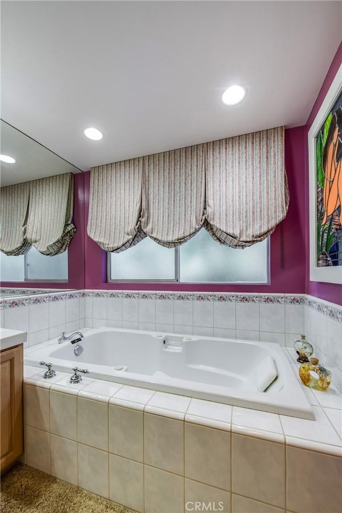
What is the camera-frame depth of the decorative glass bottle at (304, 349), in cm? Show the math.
Edges: (300, 335), (307, 362)
Actual span across the view: about 19.5 cm
Span in pixels = sqrt((307 - 300)^2 + (362 - 335)^2) = 28 px
Focal length: about 210 px
Distance from the camera = focal length * actual span / span in pixels = 210 * 19.5 / 28 = 146.2 cm
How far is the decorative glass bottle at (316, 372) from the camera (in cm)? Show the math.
Edges: (315, 357), (315, 389)
Actual span across the view: about 17.6 cm
Span in pixels = 389 - 357 = 32 px
Distance from the camera = focal length * actual span / span in pixels = 210 * 17.6 / 32 = 115.5 cm
